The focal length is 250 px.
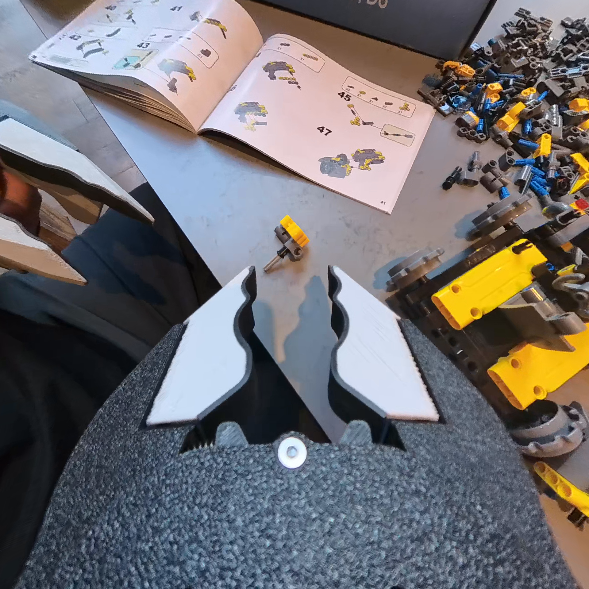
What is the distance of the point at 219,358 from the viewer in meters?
0.078

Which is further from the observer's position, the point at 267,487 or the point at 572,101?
the point at 572,101

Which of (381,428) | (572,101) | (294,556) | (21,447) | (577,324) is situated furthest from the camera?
(572,101)

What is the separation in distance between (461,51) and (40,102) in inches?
66.14

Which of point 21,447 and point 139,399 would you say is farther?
point 21,447

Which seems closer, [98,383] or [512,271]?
[512,271]

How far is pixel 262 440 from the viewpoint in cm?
20.3

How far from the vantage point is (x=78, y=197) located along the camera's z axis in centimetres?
18.9

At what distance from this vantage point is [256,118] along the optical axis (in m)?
0.207

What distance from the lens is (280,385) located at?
17.6 cm

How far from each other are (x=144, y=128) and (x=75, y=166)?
7.9 cm

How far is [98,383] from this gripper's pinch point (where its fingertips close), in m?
0.188

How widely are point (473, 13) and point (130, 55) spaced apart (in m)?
0.295

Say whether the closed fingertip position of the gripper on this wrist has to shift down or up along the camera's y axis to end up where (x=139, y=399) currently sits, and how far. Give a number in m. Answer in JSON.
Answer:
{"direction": "down", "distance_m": 0.042}

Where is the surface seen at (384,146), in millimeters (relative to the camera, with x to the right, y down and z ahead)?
(79, -130, 217)

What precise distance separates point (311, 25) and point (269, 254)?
263 millimetres

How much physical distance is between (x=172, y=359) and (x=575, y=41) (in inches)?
17.80

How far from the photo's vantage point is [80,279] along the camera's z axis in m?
0.150

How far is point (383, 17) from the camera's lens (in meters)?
0.236

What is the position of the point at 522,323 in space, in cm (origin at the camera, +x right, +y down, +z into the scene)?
(11.5, 1.5, 12.5)

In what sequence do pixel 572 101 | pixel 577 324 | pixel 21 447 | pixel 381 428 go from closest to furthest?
1. pixel 381 428
2. pixel 577 324
3. pixel 21 447
4. pixel 572 101

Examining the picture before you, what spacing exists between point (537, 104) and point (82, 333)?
48.6 centimetres

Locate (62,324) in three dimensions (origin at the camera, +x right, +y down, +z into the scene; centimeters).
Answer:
(-24.7, 3.2, 26.2)

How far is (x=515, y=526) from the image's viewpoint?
0.148ft

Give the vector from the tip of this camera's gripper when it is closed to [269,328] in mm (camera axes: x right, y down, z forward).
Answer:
(-17, 38, 21)

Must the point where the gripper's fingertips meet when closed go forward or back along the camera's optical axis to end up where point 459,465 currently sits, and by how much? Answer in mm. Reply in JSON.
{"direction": "back", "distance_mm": 99}

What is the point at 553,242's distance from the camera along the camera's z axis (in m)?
0.155
